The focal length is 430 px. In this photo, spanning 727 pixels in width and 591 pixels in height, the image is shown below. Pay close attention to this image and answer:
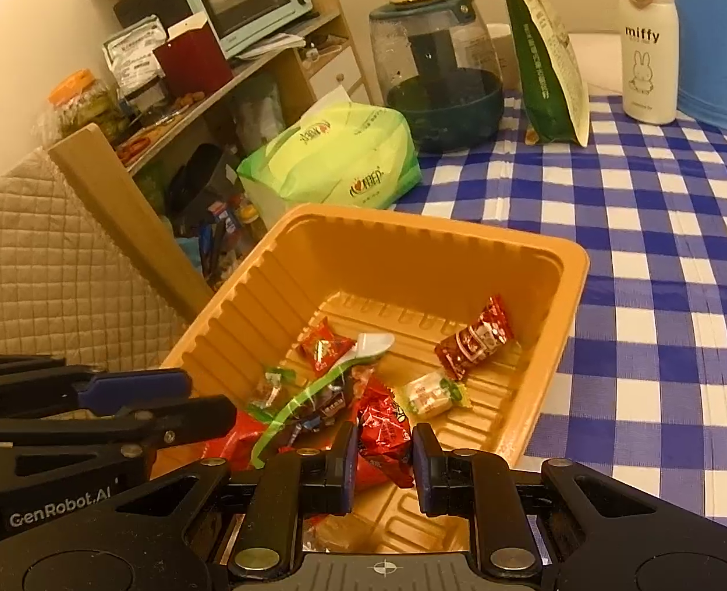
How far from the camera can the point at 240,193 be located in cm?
103.9

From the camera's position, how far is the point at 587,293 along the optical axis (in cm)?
26.9

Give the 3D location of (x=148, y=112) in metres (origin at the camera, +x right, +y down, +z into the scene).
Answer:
(-0.464, -0.401, 0.804)

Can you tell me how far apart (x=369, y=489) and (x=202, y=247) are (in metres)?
0.742

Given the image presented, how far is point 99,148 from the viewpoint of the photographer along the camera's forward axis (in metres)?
0.587

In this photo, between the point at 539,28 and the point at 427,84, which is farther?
the point at 427,84

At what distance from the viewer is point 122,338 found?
0.754 meters

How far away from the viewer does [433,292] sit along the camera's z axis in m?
0.282

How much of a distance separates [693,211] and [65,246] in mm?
883

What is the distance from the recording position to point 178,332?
0.863 meters

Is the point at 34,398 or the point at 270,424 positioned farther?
the point at 270,424

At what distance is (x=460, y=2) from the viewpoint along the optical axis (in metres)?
0.326

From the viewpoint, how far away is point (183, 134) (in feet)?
3.575

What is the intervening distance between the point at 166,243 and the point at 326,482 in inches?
29.49

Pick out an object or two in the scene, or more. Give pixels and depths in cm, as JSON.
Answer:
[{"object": "orange plastic tray", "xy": [437, 240], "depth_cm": 25.9}, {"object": "red snack", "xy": [385, 439], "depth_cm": 13.2}, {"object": "small pale candy", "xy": [432, 395], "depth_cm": 24.0}, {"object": "red candy", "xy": [475, 336], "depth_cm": 24.6}]

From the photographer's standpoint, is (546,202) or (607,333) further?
(546,202)

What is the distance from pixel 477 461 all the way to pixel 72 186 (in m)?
0.824

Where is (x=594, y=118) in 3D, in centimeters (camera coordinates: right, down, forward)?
(25.6, -20.5, 41.4)
